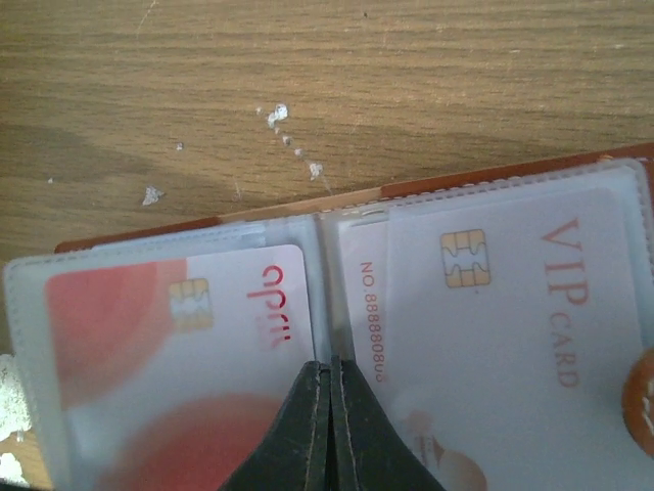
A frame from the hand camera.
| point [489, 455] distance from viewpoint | 82 millimeters |
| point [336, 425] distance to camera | 68 millimeters |
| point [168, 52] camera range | 115 millimeters |
